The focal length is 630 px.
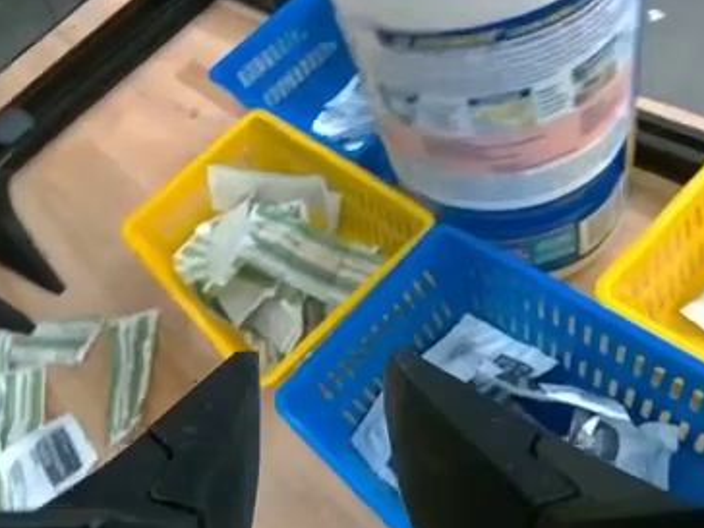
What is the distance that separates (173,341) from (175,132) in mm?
196

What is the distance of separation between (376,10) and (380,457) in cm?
18.5

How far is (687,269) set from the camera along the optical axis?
0.953ft

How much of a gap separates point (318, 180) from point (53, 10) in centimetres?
299.7

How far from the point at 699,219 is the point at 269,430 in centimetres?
21.7

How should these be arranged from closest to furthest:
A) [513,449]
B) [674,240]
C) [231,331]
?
[513,449] → [674,240] → [231,331]

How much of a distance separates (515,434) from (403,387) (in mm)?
22

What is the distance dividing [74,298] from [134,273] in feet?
0.160

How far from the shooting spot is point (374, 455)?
11.15 inches

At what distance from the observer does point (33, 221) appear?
477mm

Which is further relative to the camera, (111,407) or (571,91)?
(111,407)

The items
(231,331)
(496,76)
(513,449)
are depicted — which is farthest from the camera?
(231,331)

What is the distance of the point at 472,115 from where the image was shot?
22.8cm

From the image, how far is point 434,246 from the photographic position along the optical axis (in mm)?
288

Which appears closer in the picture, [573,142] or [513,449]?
[513,449]

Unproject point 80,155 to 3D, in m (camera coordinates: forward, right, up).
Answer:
(0.507, -0.232, 0.093)

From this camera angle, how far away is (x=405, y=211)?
0.996ft

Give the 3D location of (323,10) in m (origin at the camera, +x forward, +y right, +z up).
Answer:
(0.448, -0.022, 0.182)

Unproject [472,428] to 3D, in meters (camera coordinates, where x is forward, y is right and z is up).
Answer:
(0.076, 0.014, -0.019)

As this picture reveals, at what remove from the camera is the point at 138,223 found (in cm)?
35.6

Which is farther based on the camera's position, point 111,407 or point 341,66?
point 341,66

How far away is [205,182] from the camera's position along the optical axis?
1.223 ft

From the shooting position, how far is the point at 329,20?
456 mm
